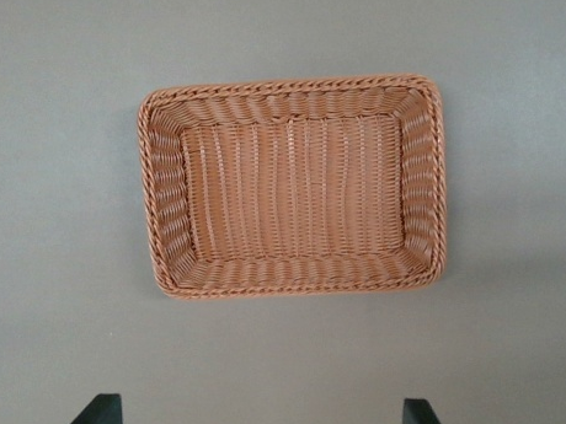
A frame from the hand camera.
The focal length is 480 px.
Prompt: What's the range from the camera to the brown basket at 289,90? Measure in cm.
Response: Roughly 54.5 cm.

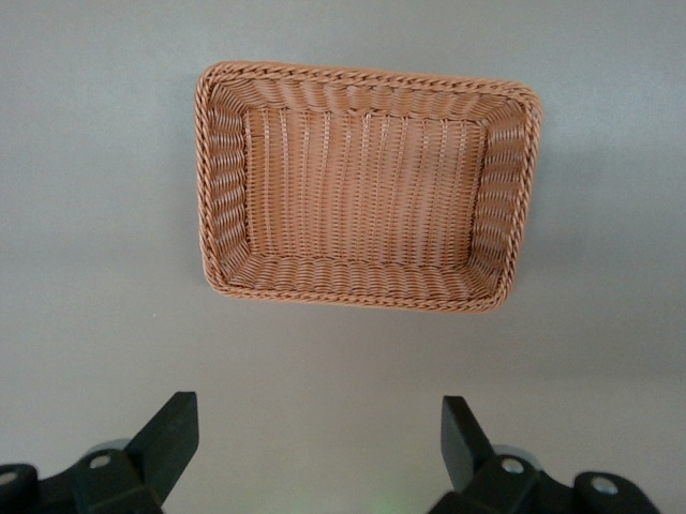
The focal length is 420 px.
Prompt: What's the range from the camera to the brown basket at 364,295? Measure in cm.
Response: Roughly 47.5 cm.

